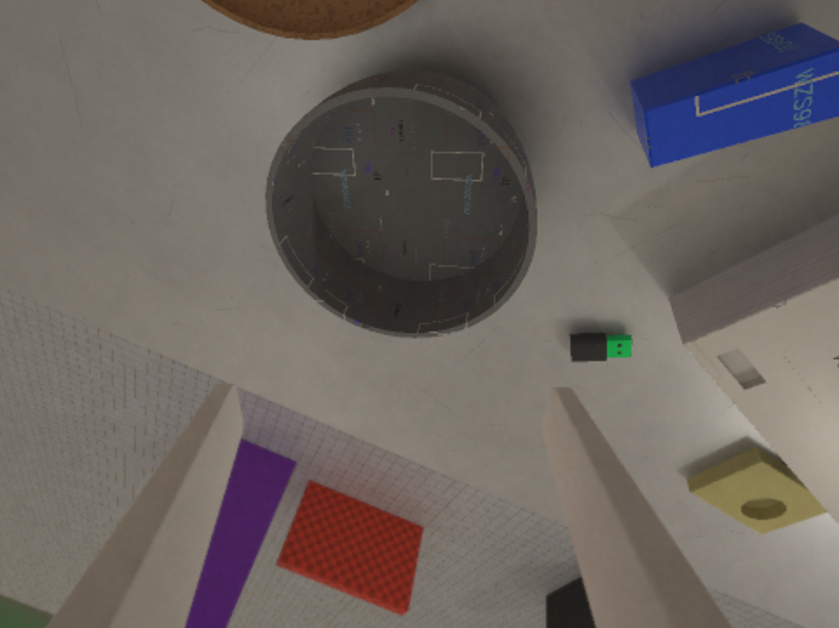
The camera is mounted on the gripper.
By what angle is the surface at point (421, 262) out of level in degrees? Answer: Around 0 degrees
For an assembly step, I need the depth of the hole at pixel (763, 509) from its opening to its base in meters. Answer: Around 0.008 meters
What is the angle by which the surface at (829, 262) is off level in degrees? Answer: Around 90 degrees
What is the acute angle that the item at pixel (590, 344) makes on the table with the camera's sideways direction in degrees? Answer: Around 12 degrees
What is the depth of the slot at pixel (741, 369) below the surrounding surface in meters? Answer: Around 0.004 meters
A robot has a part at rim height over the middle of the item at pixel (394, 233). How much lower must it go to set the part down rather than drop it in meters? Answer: Around 0.038 meters
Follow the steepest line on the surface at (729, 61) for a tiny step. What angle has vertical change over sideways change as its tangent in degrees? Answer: Around 90 degrees
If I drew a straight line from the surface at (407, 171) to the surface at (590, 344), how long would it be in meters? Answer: Around 0.130 meters
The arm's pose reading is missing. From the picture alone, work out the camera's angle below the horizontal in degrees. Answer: Around 50 degrees
